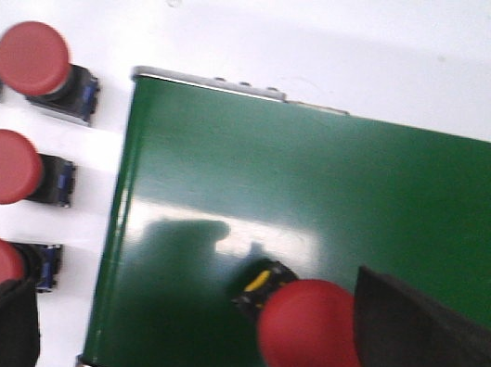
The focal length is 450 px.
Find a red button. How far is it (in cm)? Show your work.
Location: (32, 51)
Edge pixels: (33, 21), (33, 94)
Apparent span = 94 - 21 = 73 px
Real span ≈ 3.7 cm
Distance from the camera = focal length · real span / apparent span = 450 · 3.7 / 73 = 22.8 cm
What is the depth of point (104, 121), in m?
0.30
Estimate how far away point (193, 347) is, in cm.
22.6
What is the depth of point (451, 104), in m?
0.30
